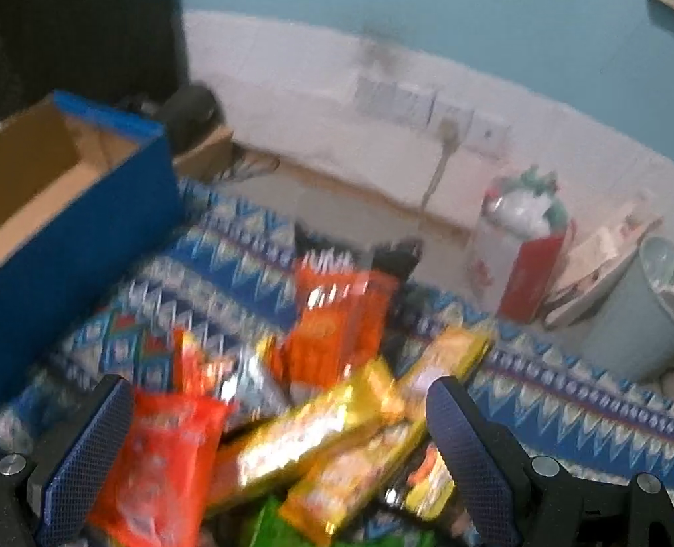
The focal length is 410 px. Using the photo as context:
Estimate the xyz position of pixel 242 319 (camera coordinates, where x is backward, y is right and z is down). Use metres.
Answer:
(-0.352, -0.082, 0.041)

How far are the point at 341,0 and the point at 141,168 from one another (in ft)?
2.074

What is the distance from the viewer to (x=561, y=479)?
0.223 ft

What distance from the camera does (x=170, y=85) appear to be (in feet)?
3.145

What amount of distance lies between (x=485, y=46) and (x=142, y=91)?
81.3cm

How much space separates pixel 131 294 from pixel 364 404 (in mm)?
234

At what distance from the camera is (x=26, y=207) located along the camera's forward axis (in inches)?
16.16

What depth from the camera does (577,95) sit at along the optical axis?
0.629 meters

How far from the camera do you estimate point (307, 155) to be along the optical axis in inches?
40.72

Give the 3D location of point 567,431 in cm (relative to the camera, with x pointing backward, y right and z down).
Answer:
(-31.0, 21.4, 14.1)

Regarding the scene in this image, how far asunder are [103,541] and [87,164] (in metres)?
0.457

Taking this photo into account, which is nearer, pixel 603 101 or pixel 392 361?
pixel 392 361

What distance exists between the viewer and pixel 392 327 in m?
0.363

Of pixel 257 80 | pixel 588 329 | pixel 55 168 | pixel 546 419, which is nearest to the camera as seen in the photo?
pixel 546 419

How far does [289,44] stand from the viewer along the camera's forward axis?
826 mm

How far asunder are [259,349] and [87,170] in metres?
0.384

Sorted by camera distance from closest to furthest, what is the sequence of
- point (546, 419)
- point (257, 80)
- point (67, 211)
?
point (67, 211)
point (546, 419)
point (257, 80)

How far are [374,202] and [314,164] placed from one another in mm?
187

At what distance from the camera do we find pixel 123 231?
33.8cm

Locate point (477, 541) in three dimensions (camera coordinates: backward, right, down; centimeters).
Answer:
(-24.0, 11.0, 19.3)

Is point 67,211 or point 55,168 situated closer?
point 67,211

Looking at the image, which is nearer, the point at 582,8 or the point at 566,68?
the point at 582,8

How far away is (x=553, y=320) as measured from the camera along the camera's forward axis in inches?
31.89
